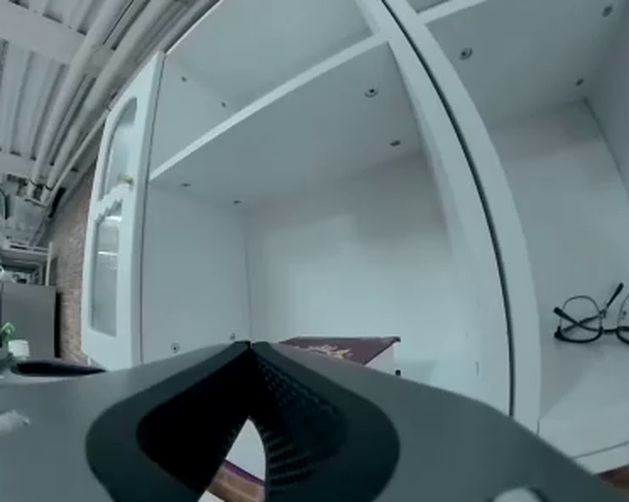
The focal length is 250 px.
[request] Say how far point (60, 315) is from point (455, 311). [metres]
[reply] 2.864
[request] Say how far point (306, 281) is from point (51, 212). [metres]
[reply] 4.098
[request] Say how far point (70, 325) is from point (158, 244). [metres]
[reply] 2.044
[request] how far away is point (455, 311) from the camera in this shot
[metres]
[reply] 0.354
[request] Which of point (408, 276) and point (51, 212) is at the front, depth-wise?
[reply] point (408, 276)
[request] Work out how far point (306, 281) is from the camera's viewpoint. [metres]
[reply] 0.467
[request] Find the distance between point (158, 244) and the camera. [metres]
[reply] 0.353
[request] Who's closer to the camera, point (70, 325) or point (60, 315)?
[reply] point (70, 325)
